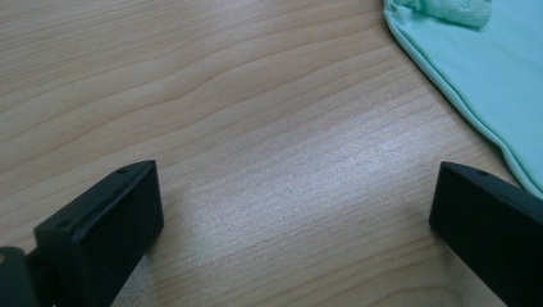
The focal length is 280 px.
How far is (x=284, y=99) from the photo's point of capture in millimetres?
121

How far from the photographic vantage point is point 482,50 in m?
0.13

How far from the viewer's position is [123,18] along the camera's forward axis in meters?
0.14

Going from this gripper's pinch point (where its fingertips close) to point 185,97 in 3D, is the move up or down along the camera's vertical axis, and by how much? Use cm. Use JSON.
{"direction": "up", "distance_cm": 3.2}

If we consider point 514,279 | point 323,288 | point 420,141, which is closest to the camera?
point 514,279

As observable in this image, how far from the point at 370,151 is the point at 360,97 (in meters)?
0.03

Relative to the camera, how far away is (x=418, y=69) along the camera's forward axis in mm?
128

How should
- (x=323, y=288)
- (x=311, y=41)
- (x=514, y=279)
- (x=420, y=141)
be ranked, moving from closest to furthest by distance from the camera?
(x=514, y=279) → (x=323, y=288) → (x=420, y=141) → (x=311, y=41)

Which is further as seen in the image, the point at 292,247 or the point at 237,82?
the point at 237,82

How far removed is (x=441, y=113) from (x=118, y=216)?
12.5 cm

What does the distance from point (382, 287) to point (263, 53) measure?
0.11 m

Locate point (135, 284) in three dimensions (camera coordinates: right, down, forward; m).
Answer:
(-0.043, 0.042, 0.088)

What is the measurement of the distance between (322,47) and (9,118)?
14.1 centimetres

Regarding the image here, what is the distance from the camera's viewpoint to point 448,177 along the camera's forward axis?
0.08 m

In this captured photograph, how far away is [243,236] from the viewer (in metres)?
0.10

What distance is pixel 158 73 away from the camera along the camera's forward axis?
12.7 cm

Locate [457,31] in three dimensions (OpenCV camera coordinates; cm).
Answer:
(9.2, -6.1, 13.7)

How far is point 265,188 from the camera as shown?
0.337ft

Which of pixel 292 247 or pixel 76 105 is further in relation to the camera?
pixel 76 105

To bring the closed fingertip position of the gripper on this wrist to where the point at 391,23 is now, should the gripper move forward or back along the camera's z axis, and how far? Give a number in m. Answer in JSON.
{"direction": "forward", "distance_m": 0.023}

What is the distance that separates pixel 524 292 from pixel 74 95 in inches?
6.45

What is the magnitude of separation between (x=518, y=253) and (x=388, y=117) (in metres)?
0.07

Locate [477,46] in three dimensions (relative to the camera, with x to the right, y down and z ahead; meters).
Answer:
(0.099, -0.052, 0.133)

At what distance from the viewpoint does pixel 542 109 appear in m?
0.12

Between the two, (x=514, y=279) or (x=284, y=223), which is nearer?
(x=514, y=279)

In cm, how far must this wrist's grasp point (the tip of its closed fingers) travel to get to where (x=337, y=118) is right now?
2.9

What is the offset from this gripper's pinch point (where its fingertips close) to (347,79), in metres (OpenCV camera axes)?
(0.025, -0.041, 0.012)
